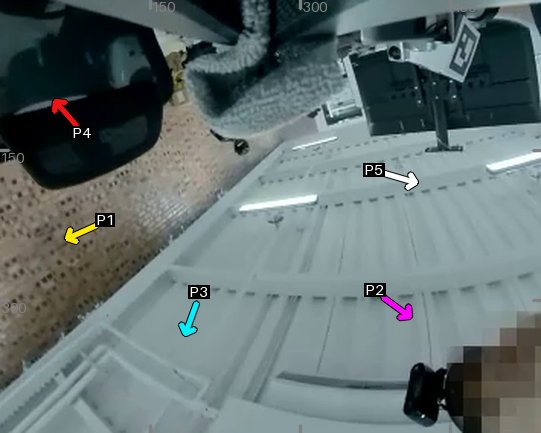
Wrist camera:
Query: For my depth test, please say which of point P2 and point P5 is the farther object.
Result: Point P5.
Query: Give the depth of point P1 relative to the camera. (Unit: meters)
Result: 1.90m.
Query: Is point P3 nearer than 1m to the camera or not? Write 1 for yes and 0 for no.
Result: 0
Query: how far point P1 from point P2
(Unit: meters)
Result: 3.13m.
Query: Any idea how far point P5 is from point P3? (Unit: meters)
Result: 3.32m.
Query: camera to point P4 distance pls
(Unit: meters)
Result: 0.32m.
